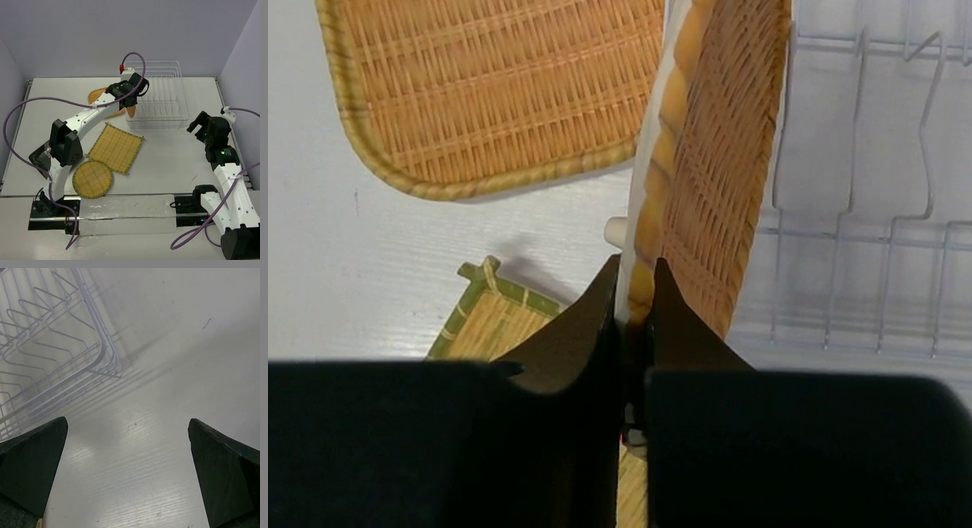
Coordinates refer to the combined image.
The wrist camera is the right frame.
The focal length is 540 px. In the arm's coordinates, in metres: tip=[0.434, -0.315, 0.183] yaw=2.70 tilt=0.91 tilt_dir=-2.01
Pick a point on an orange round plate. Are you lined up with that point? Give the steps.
Orange round plate: pixel (719, 101)
Where the gripper would land if lowered straight down: (657, 239)
Error right in the image ≈ 0.023 m
Error up in the image ≈ 0.049 m
Image right, in the arm's axes = (cos(yaw), sin(yaw)) = (cos(2.70), sin(2.70)) = (-0.904, 0.427)
Image up, in the arm's axes = (-sin(yaw), cos(yaw)) = (-0.427, -0.904)
Move = error right * image right + error up * image up = 0.023 * (-0.904, 0.427) + 0.049 * (-0.427, -0.904) = (-0.042, -0.034) m
New position = tip + move = (0.434, -0.315) + (-0.042, -0.034) = (0.392, -0.349) m
Length of the move = sqrt((-0.042)^2 + (-0.034)^2) = 0.054 m
Lined up (within 0.02 m)? 0.054 >= 0.02, so no
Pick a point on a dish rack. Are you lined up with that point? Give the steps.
Dish rack: pixel (939, 142)
Where the gripper would land if lowered straight down: (657, 239)
Error right in the image ≈ 0.160 m
Error up in the image ≈ 0.056 m
Image right, in the arm's axes = (cos(yaw), sin(yaw)) = (cos(2.70), sin(2.70)) = (-0.904, 0.427)
Image up, in the arm's axes = (-sin(yaw), cos(yaw)) = (-0.427, -0.904)
Move = error right * image right + error up * image up = 0.160 * (-0.904, 0.427) + 0.056 * (-0.427, -0.904) = (-0.169, 0.018) m
New position = tip + move = (0.434, -0.315) + (-0.169, 0.018) = (0.265, -0.297) m
Length of the move = sqrt((-0.169)^2 + 0.018^2) = 0.170 m
Lined up (within 0.02 m)? 0.170 >= 0.02, so no
